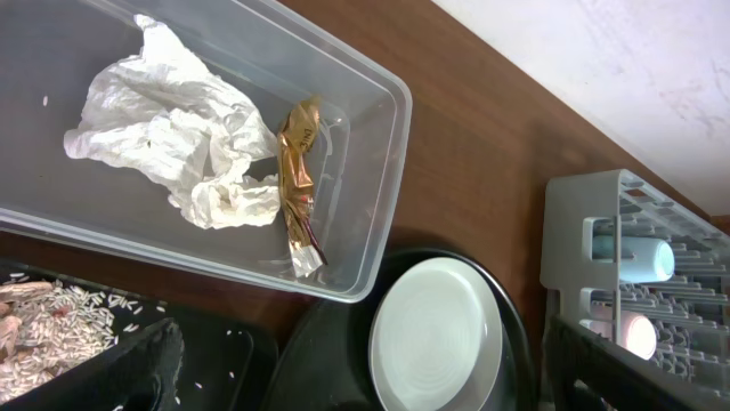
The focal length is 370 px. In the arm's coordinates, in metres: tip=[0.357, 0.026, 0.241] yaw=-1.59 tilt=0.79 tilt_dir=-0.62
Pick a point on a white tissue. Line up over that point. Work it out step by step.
White tissue: at (165, 115)
Going straight down, the gripper lands at: (213, 289)
Gap right in the picture ~ -0.048 m
Gap up in the picture ~ 0.124 m
Picture right, in the arm's axes = (cos(yaw), sin(yaw)) = (cos(-1.59), sin(-1.59)) = (-0.019, -1.000)
Picture up, in the arm's axes = (-sin(yaw), cos(yaw)) = (1.000, -0.019)
Move = gap right * picture right + gap up * picture up = -0.048 * (-0.019, -1.000) + 0.124 * (1.000, -0.019) = (0.125, 0.046) m
New position = tip + move = (0.357, 0.026) + (0.125, 0.046) = (0.482, 0.072) m
Length of the move = sqrt(0.125**2 + 0.046**2) = 0.133 m
Lined up to begin with (within 0.02 m)? 0.133 >= 0.02, so no
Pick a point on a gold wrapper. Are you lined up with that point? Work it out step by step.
Gold wrapper: at (300, 129)
Going straight down, the gripper lands at: (213, 289)
Gap right in the picture ~ 0.056 m
Gap up in the picture ~ 0.139 m
Picture right, in the arm's axes = (cos(yaw), sin(yaw)) = (cos(-1.59), sin(-1.59)) = (-0.019, -1.000)
Picture up, in the arm's axes = (-sin(yaw), cos(yaw)) = (1.000, -0.019)
Move = gap right * picture right + gap up * picture up = 0.056 * (-0.019, -1.000) + 0.139 * (1.000, -0.019) = (0.138, -0.059) m
New position = tip + move = (0.357, 0.026) + (0.138, -0.059) = (0.495, -0.033) m
Length of the move = sqrt(0.138**2 + (-0.059)**2) = 0.150 m
Lined up (within 0.02 m)? 0.150 >= 0.02, so no
